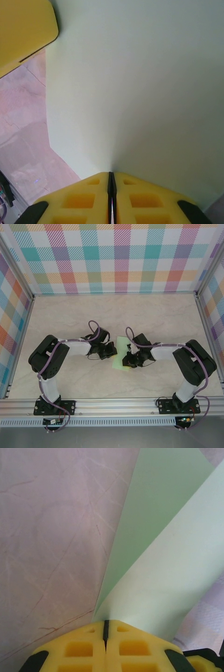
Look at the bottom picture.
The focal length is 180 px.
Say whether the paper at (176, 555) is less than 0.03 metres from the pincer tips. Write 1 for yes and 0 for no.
0
